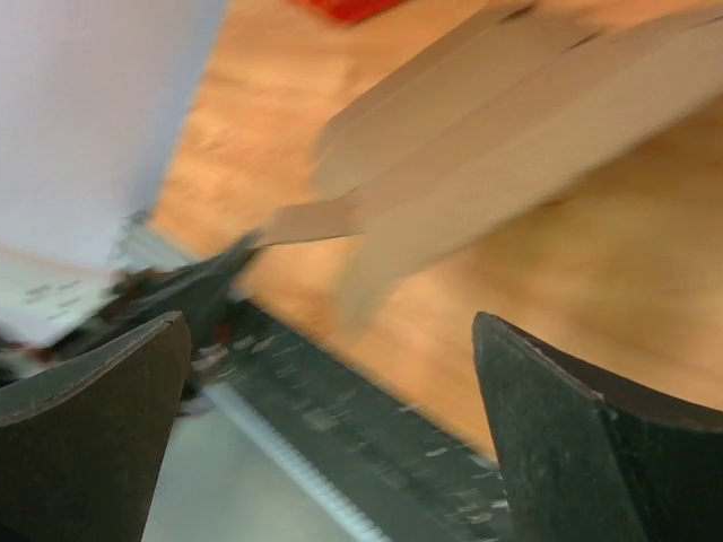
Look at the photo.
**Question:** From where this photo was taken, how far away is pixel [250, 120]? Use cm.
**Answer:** 65 cm

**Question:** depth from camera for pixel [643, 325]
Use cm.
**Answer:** 34 cm

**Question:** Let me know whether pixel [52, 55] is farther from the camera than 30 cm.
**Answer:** Yes

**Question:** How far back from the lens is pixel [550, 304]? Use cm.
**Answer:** 38 cm

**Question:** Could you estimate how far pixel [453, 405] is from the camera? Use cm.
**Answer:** 41 cm

